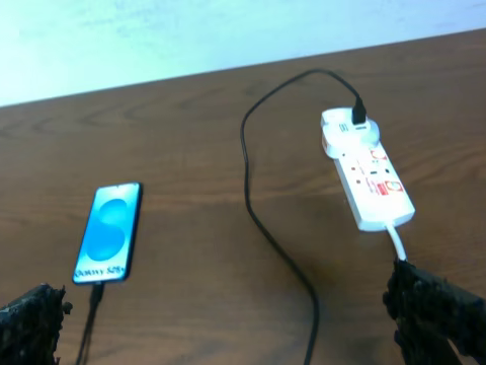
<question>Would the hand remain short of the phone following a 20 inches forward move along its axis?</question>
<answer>nope</answer>
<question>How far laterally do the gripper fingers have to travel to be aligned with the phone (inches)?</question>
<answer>left: 5.6 inches</answer>
